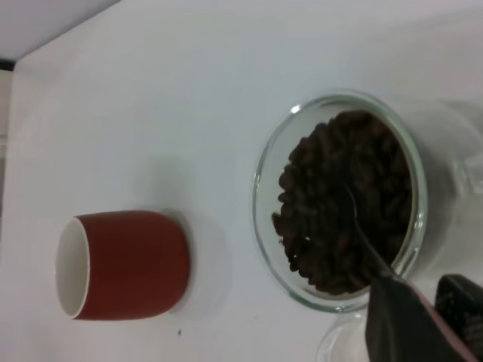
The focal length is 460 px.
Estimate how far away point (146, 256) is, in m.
0.358
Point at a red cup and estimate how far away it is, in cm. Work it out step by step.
Pixel: (123, 260)
Edges: (55, 269), (189, 261)
Apparent size = sqrt((189 - 55)**2 + (269 - 261)**2) = 134 px
True size ~ 11.0 cm
Distance = focal length * true size / apparent size = 460 * 11.0 / 134 = 37.8 cm
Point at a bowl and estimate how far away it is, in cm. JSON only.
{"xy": [306, 115], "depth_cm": 19.3}
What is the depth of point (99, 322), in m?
0.526
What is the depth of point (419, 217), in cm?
14.9
